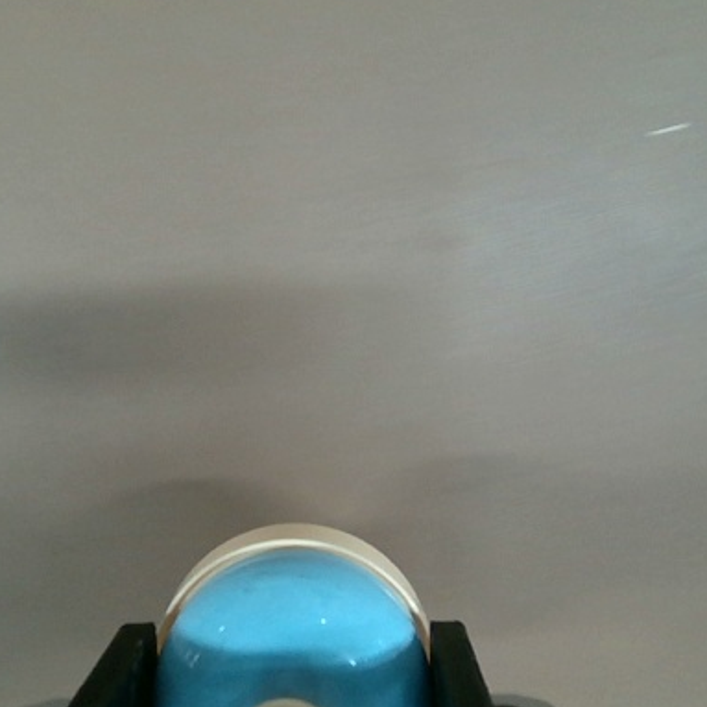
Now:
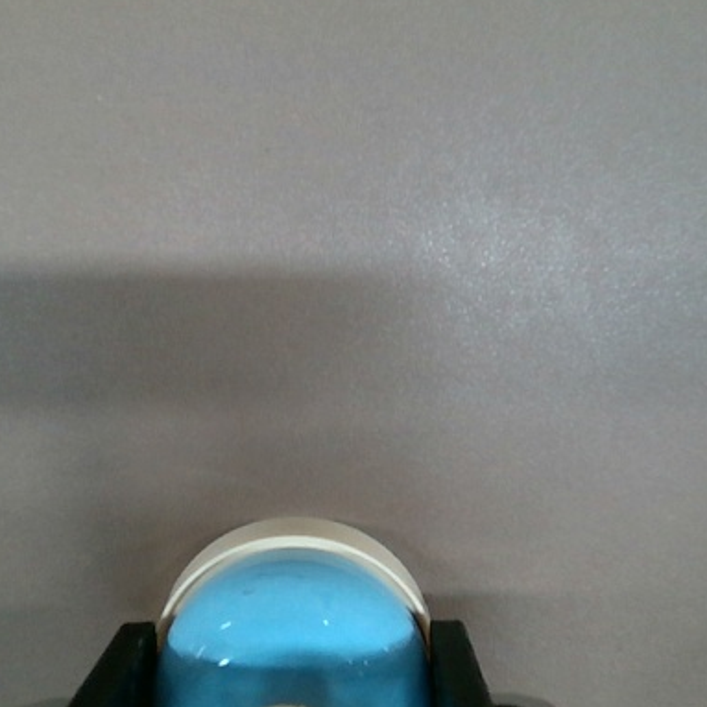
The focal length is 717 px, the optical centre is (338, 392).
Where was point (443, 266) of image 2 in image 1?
[699, 334]
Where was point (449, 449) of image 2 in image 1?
out of view
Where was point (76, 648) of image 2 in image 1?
[466, 605]
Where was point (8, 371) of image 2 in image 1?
[419, 426]
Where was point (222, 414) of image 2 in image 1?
[559, 442]
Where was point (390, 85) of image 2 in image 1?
[661, 221]
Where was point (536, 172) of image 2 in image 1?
out of view
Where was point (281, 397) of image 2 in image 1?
[597, 428]
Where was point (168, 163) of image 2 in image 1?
[520, 283]
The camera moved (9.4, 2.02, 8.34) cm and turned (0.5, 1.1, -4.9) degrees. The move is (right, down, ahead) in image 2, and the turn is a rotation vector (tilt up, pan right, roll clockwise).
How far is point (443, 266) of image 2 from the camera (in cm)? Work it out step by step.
Same point in image 1: (699, 334)
Lens distortion: small
Without the rotation = (699, 334) rotated by (-0.5, -1.1, 4.9) degrees = (685, 371)
Parallax in x = 685 − 443 = 242 px
Pixels from centre = 685 − 338 = 347 px
Depth = (focal length × move right − pixels from centre × move ahead) ÷ parallax = (717 × 9.4 − 347 × 8.34) ÷ 242 = (6739.8 − 2893.98) ÷ 242 = 3845.82 ÷ 242 = 15.9 cm
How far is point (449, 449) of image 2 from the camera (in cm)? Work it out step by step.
Same point in image 1: out of view, so can't triangulate
Depth ≈ 16.0 cm
